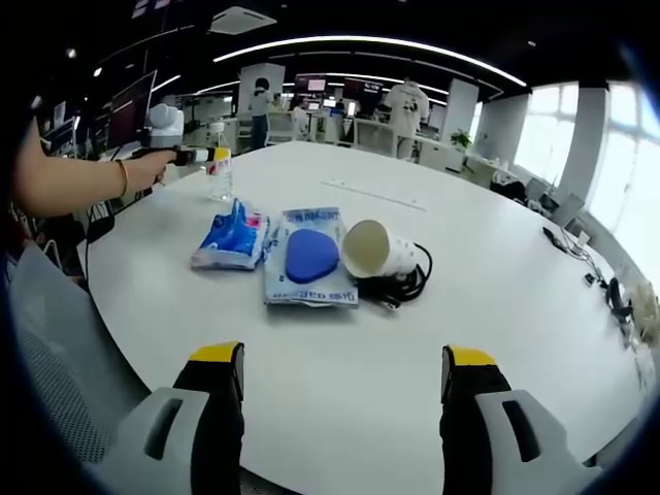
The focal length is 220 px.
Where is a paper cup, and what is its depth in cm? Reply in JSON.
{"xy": [374, 252], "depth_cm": 24.1}
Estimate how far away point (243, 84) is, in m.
4.25
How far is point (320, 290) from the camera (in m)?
0.25
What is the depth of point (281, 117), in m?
2.48
